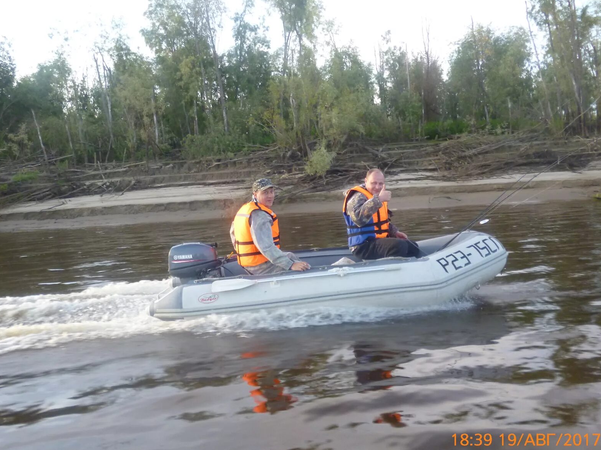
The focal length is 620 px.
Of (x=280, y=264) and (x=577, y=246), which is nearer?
(x=280, y=264)

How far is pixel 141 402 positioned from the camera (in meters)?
3.61

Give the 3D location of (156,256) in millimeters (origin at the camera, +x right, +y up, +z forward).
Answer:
(-2136, -473, 9141)

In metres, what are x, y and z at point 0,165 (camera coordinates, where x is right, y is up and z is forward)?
(-10.08, 2.02, 20.54)

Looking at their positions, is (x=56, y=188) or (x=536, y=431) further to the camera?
(x=56, y=188)

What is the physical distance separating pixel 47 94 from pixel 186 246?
2242 centimetres

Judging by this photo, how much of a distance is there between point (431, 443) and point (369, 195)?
276 cm

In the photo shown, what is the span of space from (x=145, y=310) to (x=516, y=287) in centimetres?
341

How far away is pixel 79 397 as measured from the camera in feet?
12.3

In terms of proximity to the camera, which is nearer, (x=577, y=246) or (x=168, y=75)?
(x=577, y=246)

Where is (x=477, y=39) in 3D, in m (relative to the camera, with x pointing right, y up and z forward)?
(8.26, 8.71, 29.26)

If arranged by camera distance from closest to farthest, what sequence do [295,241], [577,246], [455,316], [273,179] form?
[455,316], [577,246], [295,241], [273,179]

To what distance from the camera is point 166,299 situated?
17.0 feet

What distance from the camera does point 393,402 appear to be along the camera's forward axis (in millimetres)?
3365

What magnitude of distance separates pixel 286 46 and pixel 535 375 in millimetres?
20875

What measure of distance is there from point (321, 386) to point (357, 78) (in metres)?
22.9

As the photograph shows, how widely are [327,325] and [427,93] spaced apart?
24.5 metres

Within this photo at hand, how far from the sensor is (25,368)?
429 cm

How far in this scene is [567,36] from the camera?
20735 mm

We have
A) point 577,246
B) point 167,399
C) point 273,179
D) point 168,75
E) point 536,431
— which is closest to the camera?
point 536,431

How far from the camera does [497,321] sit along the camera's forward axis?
189 inches

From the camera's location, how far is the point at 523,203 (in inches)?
524

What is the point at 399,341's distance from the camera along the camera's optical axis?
4454 millimetres
